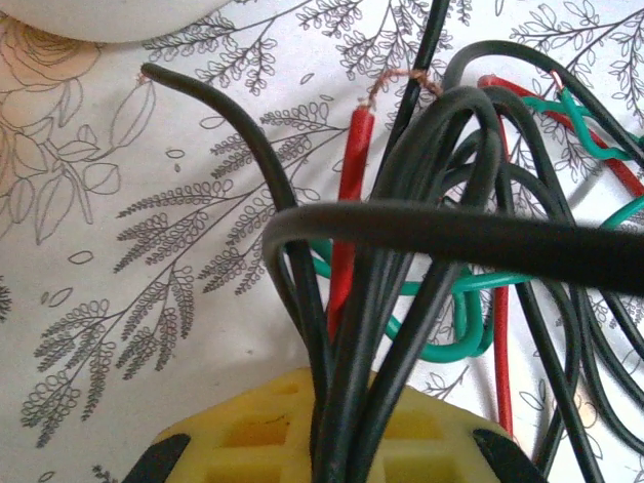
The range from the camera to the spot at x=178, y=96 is 4.2 inches.
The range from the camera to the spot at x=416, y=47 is 4.7 inches.
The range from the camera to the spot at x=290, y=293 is 3.0 inches.
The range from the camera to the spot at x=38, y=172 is 3.9 inches.
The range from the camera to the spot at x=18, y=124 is 4.0 inches.
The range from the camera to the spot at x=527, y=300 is 4.1 inches.
